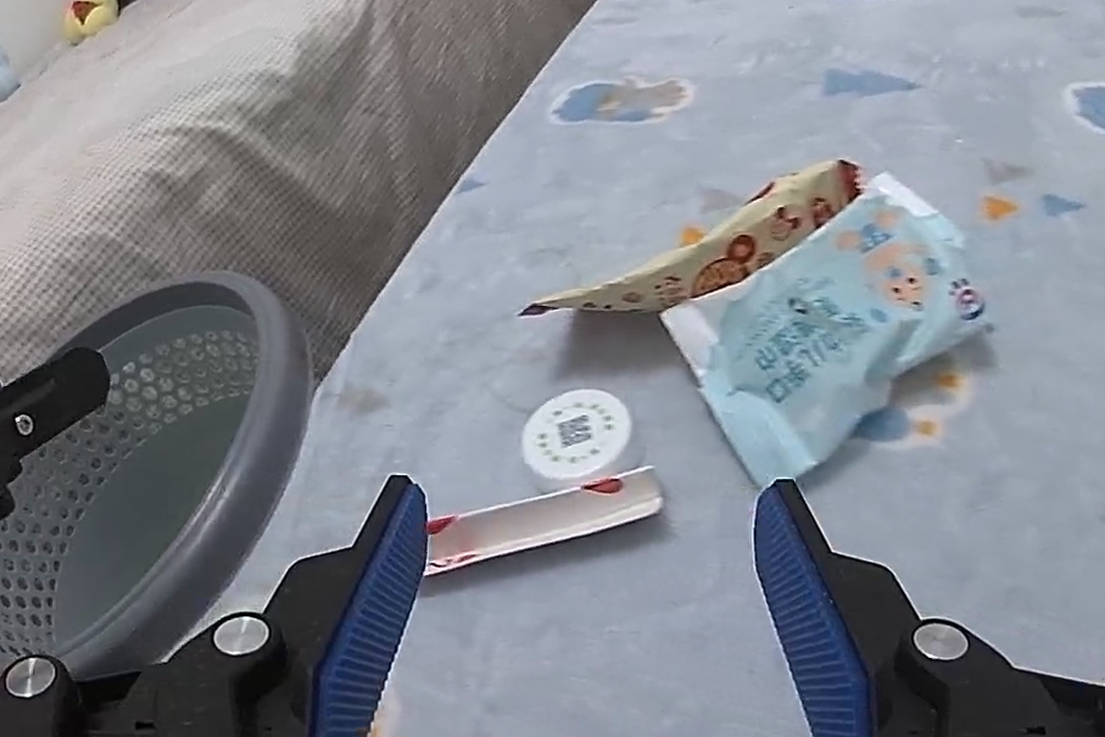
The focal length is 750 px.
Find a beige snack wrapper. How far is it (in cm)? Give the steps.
Pixel: (804, 201)
Opposite edges: (600, 310), (862, 178)
Size in the image = √((862 − 600)² + (310 − 178)²) = 293 px
Real size ≈ 10.5 cm
Distance from the camera = focal length × real size ÷ size in the image = 750 × 10.5 ÷ 293 = 26.9 cm
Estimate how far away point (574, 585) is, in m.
0.214
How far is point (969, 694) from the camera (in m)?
0.063
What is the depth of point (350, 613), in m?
0.083
